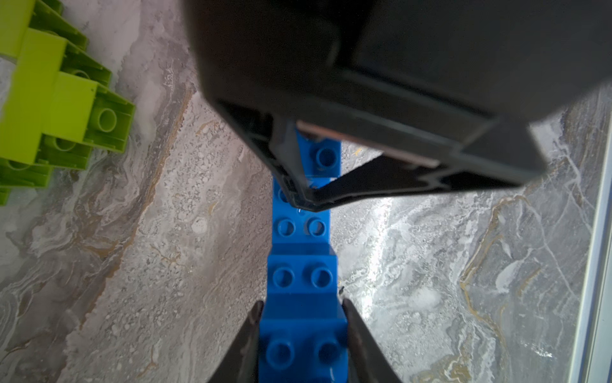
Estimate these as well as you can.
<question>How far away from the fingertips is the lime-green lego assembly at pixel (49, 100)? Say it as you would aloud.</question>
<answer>Six inches</answer>
